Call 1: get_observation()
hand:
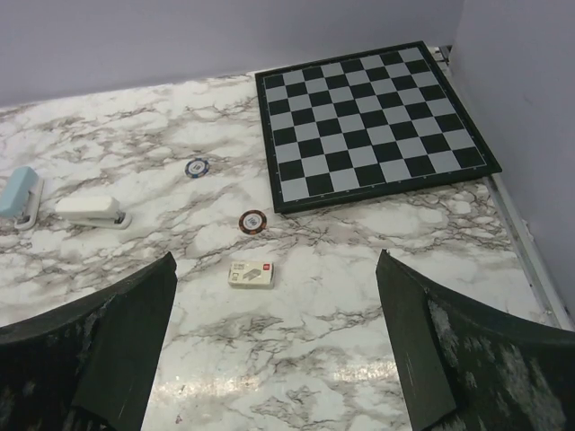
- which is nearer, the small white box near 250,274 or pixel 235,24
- the small white box near 250,274
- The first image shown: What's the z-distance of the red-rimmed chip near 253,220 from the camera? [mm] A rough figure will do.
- 503 mm
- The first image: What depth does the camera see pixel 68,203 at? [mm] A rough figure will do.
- 511 mm
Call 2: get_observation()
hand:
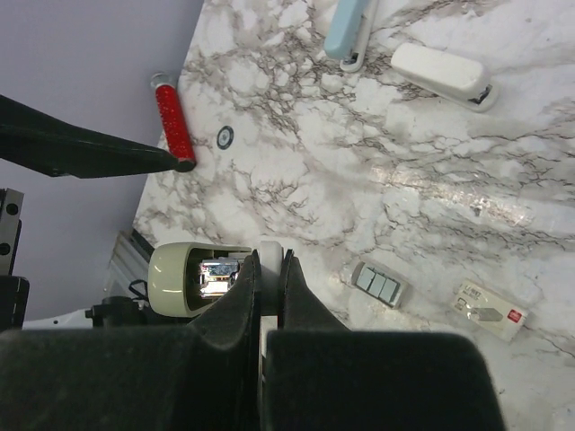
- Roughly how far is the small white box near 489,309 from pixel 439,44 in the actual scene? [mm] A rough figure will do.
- 270 mm
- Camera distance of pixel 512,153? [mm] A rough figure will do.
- 313 mm
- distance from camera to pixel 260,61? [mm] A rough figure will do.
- 548 mm
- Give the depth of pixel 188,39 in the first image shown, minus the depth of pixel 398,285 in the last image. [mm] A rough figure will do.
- 290 mm
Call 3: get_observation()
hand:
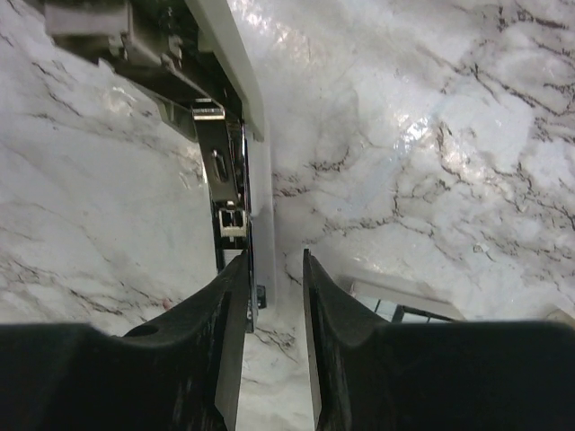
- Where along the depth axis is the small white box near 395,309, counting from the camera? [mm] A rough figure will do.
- 171 mm
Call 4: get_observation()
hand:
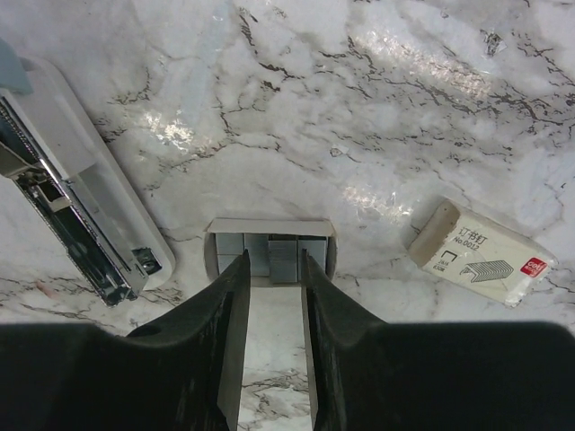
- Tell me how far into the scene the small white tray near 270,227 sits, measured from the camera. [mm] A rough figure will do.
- 156 mm
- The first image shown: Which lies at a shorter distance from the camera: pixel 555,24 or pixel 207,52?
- pixel 555,24
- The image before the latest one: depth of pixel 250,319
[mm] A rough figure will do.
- 174 mm
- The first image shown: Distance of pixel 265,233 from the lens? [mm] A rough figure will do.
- 492 mm
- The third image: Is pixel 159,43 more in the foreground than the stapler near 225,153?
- yes
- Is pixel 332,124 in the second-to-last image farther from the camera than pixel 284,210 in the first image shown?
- no
